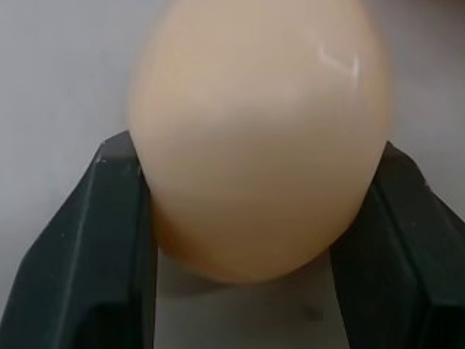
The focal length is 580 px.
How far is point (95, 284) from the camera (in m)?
0.062
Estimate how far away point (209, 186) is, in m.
0.071
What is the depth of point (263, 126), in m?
0.068
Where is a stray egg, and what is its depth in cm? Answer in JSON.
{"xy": [259, 107], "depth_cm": 6.8}
